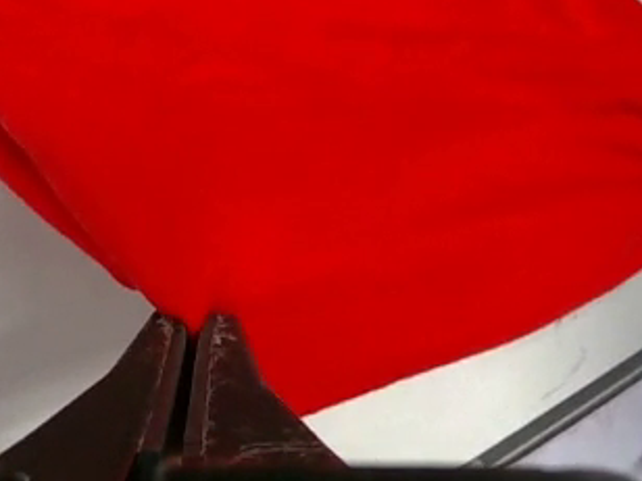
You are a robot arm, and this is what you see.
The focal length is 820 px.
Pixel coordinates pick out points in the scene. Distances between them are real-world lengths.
Question: How far off is pixel <288, 186> from pixel <59, 42>? No need to be exact. Write numbers in words.
Answer: Nine centimetres.

Question: what depth is pixel <465, 13> at
No need to be exact. Write numbers in words.
Answer: Thirty-two centimetres.

Question: Guess how far pixel <288, 186> is from the lens. No need to be exact. Write numbers in words.
Answer: Twenty-nine centimetres.

